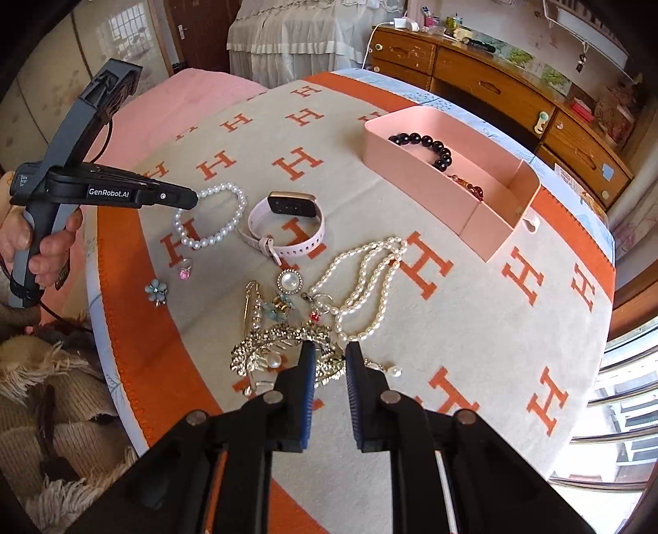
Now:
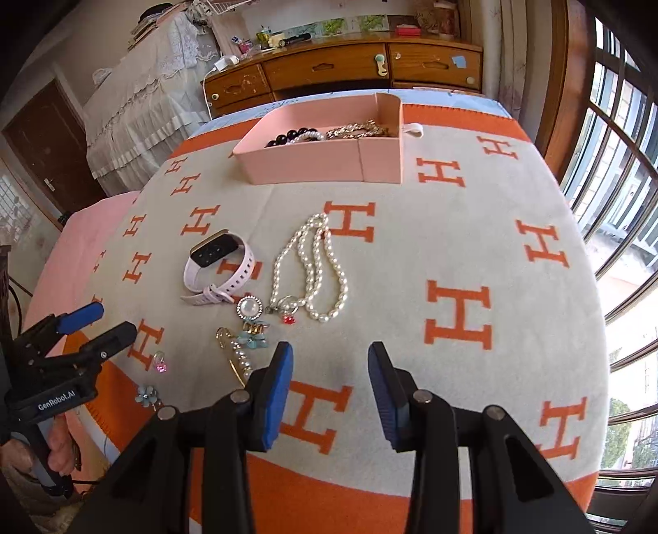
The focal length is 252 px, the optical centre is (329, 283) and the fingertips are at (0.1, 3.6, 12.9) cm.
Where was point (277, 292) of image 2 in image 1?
[321, 285]
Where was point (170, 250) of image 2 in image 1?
[254, 172]
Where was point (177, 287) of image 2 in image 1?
[240, 216]
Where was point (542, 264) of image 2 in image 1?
[533, 419]
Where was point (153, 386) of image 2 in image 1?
[167, 285]
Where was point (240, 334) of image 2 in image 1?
[268, 301]
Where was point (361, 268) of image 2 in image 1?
[401, 317]
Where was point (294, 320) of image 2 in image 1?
[319, 320]
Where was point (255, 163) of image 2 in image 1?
[377, 148]
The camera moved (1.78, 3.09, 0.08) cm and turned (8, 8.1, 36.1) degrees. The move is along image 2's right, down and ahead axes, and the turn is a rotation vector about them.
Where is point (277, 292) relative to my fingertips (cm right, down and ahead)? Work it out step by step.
Match in image 1: (321, 285)
Lens distortion: small
Without the rotation = (321, 285) rotated by (-8, -8.1, -36.1) degrees = (301, 334)
Disparity in y = 334 - 292 = 42 px
Pixels from centre = 334 - 283 = 51 px
Depth = (focal length · move down - pixels from centre · move ahead) / disparity = (252 · 3.09 - 51 · 0.08) / 42 = (778.68 - 4.08) / 42 = 774.6 / 42 = 18.4 cm
Right of the camera = (x - centre x) · depth / focal length = (277 - 329) · 18.4 / 252 = -3.8 cm
Down from the camera = (y - centre y) · depth / focal length = (292 - 283) · 18.4 / 252 = 0.7 cm
From the fingertips = (right, down, depth) - fingertips = (-3.8, 0.7, 18.4) - (0.1, 3.6, 12.9) = (-3.9, -2.9, 5.5) cm
Would closing now pinch that exact spot? no
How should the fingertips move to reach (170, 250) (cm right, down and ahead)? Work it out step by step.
Match in image 1: (254, 172)
Lens distortion: significant, but it mostly cancels in the depth
Without the rotation = (254, 172) rotated by (-8, -8.1, -36.1) degrees = (176, 281)
Disparity in y = 281 - 250 = 31 px
Pixels from centre = 281 - 283 = -2 px
Depth = (focal length · move down - pixels from centre · move ahead) / disparity = (252 · 3.09 - (-2) · 0.08) / 31 = (778.68 - (-0.16)) / 31 = 778.84 / 31 = 25.1 cm
Right of the camera ≈ -18.7 cm
Down from the camera ≈ -3.8 cm
From the fingertips = (right, down, depth) - fingertips = (-18.7, -3.8, 25.1) - (0.1, 3.6, 12.9) = (-18.8, -7.4, 12.2) cm
Would closing now pinch that exact spot? no
